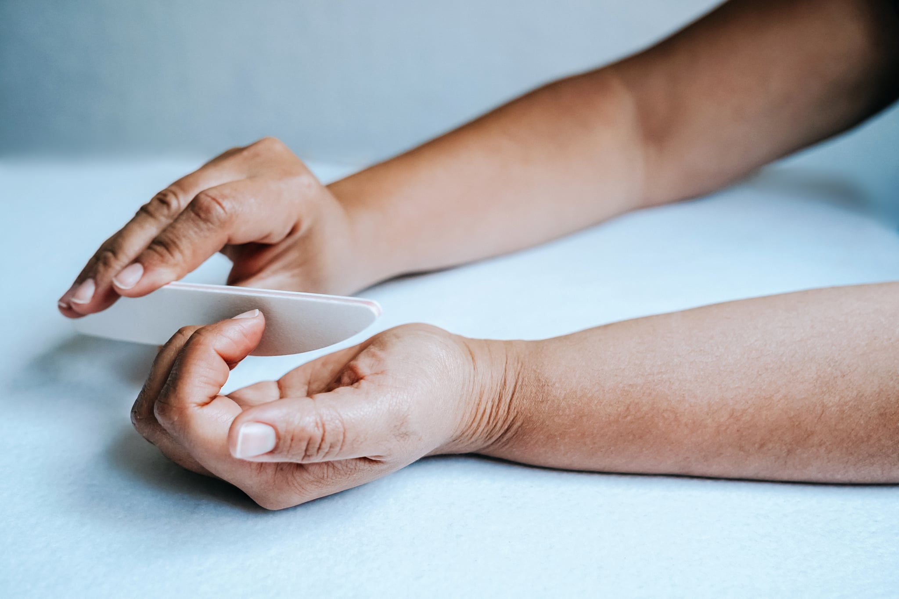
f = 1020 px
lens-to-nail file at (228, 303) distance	0.503 metres
